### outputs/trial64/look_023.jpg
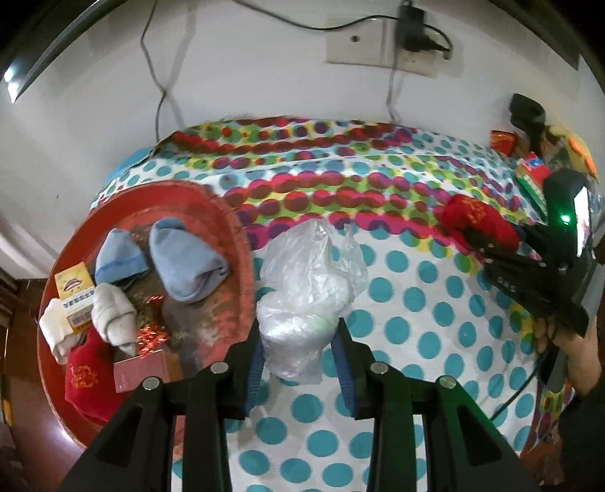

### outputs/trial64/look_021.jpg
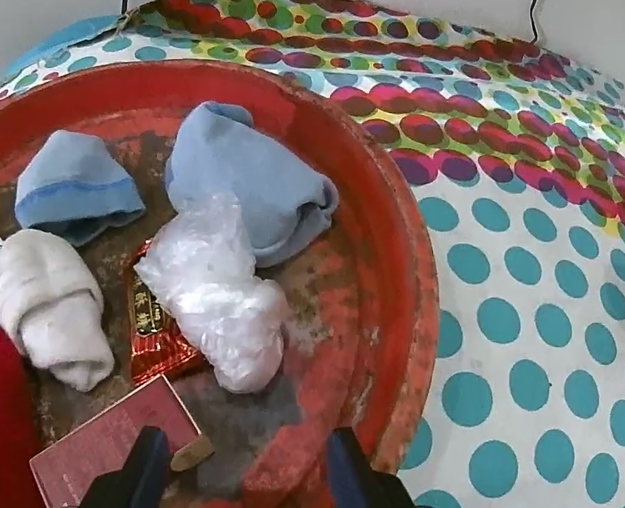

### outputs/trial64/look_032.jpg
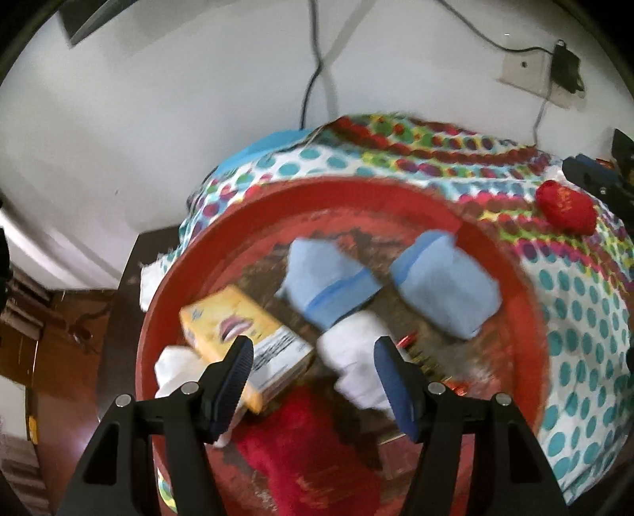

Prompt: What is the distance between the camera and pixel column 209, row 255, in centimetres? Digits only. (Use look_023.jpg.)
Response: 18.7

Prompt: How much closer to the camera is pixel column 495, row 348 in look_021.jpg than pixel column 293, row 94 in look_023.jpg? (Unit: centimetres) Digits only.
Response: 10.9

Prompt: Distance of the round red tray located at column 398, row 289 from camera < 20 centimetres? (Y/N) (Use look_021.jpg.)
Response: Y

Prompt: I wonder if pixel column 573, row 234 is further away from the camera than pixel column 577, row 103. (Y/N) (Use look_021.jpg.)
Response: N

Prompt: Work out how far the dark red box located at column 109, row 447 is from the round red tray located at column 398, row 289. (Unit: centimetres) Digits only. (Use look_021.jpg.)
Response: 12.5

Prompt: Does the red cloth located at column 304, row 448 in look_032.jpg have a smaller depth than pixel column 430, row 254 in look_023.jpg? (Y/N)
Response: Y

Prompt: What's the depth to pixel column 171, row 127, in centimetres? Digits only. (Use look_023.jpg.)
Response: 31.3

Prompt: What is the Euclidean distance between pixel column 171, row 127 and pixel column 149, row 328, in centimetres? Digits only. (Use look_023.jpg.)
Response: 33.7

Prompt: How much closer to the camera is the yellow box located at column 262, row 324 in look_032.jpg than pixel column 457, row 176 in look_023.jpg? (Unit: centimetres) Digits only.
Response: 10.6

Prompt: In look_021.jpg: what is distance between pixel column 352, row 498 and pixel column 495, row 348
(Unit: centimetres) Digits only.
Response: 12.5

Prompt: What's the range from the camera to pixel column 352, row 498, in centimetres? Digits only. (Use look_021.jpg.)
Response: 8.3

